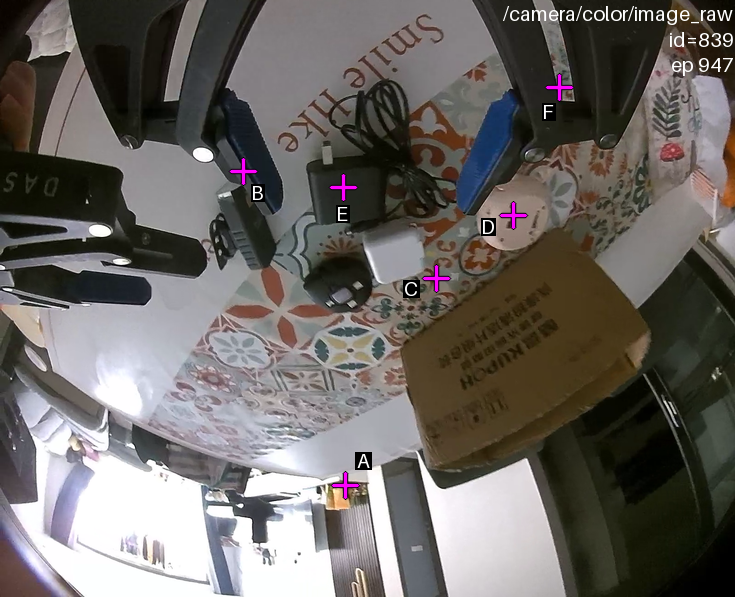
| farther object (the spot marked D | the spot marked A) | The spot marked A. |
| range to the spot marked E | 177 millimeters. |
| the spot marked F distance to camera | 157 millimeters. |
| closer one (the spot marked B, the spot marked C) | The spot marked B. |
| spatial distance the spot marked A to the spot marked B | 2840 millimeters. |
